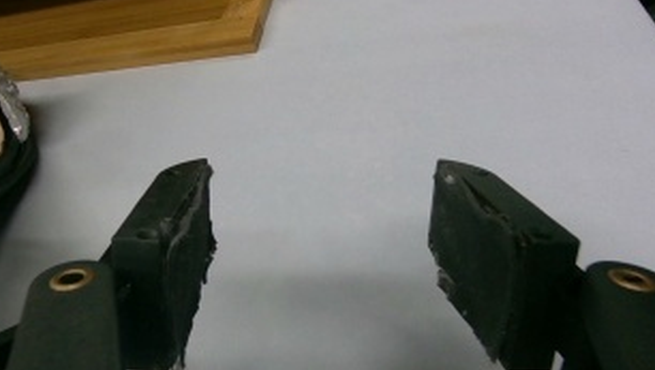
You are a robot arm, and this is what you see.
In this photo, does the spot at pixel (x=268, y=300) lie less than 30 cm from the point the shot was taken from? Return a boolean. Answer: true
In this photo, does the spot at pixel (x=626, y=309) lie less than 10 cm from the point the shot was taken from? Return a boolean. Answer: true
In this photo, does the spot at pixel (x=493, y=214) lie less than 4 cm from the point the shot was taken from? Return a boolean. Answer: false
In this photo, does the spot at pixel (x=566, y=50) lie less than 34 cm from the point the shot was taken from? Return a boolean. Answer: true
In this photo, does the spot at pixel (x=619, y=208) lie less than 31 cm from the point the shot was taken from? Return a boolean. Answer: true
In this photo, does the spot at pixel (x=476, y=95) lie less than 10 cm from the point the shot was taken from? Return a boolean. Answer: false
